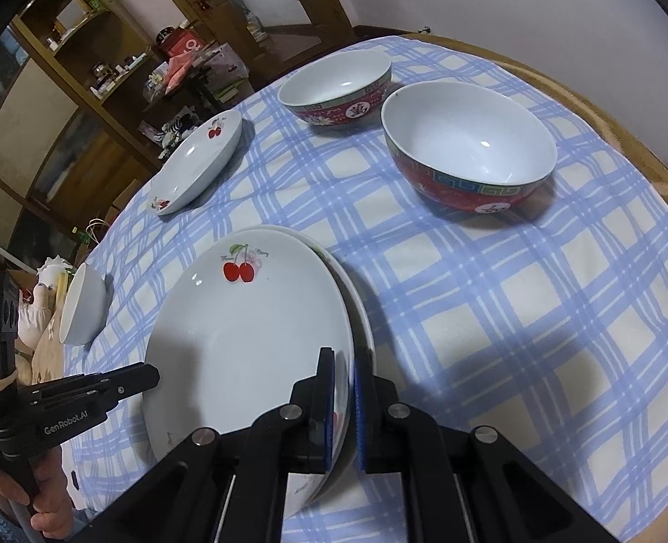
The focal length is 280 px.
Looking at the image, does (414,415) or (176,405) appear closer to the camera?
(414,415)

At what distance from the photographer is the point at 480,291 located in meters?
0.14

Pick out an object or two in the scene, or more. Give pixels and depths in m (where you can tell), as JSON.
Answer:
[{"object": "white cherry plate", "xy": [251, 337], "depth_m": 0.178}, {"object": "white bowl", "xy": [84, 310]}, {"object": "blue checked cloth", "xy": [502, 300], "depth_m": 0.130}]

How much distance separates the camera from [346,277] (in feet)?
0.45

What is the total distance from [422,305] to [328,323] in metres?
0.05

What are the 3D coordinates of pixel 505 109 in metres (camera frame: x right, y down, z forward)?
(0.119, -0.116, 0.147)

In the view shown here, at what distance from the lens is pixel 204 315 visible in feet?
0.65

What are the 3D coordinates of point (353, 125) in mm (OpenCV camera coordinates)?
(17, -138, 242)

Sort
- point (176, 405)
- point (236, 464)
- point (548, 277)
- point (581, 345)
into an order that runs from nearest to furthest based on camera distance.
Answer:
point (236, 464) → point (581, 345) → point (548, 277) → point (176, 405)

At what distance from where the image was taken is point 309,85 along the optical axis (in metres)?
0.26

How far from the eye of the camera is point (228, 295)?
194mm

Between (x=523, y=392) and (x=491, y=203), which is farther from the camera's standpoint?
(x=491, y=203)

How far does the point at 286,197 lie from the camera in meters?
0.22

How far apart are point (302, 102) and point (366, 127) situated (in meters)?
0.08

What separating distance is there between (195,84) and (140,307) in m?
1.21

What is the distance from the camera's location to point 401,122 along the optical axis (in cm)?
16.4

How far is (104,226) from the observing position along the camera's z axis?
917 millimetres

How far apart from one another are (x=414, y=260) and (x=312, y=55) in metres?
2.09
